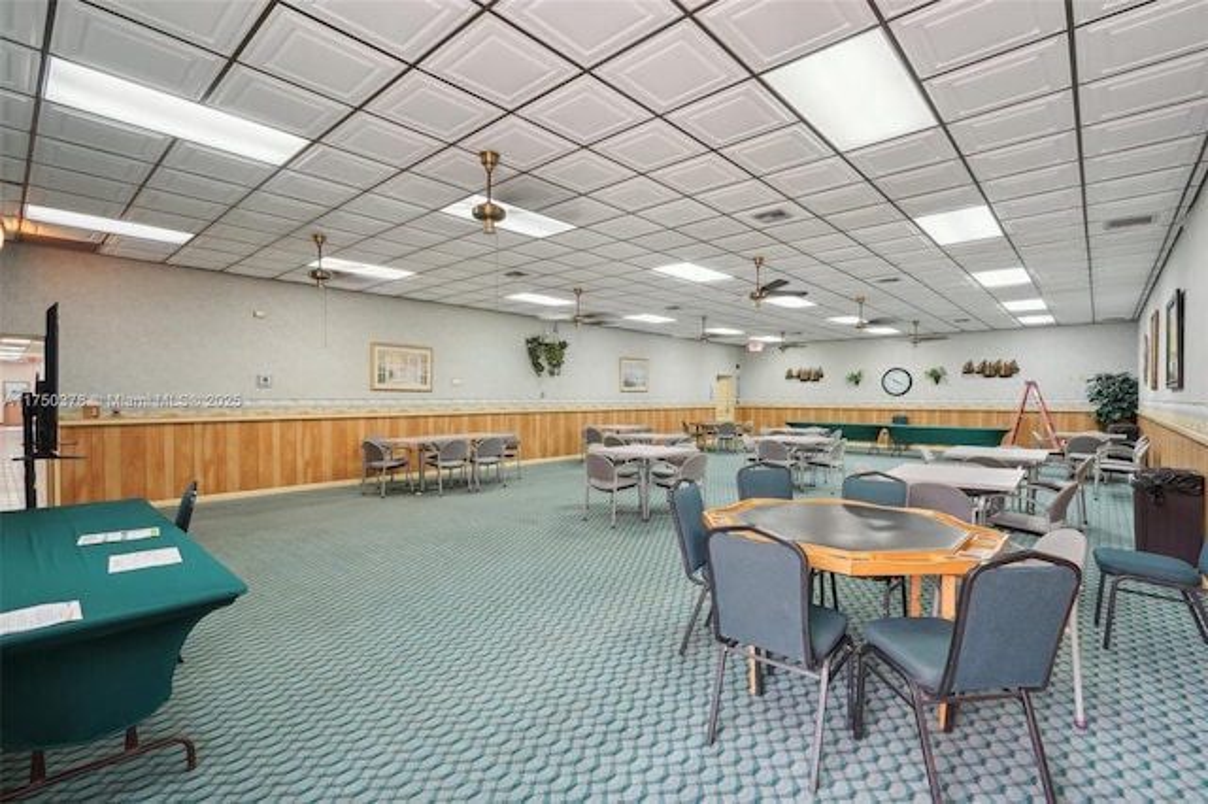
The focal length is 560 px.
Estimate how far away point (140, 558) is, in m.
2.20
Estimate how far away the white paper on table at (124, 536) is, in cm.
255.9
